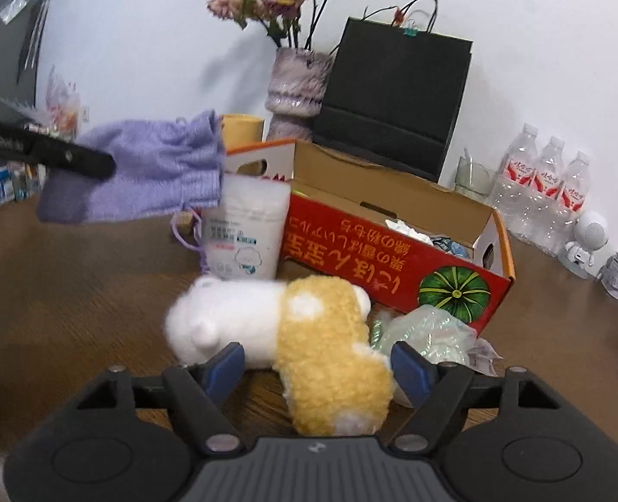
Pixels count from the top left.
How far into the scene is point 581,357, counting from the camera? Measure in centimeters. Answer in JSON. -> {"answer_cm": 25.4}
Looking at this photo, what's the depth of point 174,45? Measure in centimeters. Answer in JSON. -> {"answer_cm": 85.1}
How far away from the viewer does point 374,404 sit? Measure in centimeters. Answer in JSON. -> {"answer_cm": 12.2}
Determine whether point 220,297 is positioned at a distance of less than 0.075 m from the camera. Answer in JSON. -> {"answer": false}
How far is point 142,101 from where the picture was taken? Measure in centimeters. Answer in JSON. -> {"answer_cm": 100.6}
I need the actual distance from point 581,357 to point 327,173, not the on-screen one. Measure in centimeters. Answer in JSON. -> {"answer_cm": 44.6}
